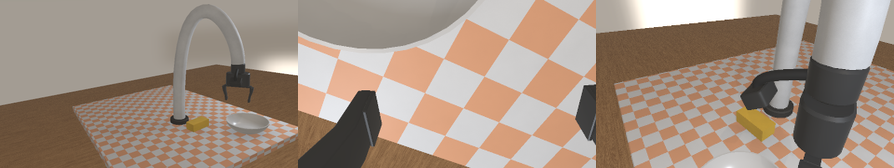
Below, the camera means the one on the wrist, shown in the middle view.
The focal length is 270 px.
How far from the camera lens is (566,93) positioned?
9.44 inches

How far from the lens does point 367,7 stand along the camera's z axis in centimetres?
18.0

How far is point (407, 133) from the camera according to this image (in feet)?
0.881

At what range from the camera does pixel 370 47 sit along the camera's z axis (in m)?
0.167

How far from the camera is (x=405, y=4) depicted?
179 millimetres

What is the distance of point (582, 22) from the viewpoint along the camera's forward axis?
202 millimetres

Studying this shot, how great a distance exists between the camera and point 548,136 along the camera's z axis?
0.882 feet

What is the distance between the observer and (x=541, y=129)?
0.866 feet

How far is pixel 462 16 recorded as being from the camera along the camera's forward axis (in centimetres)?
15.4
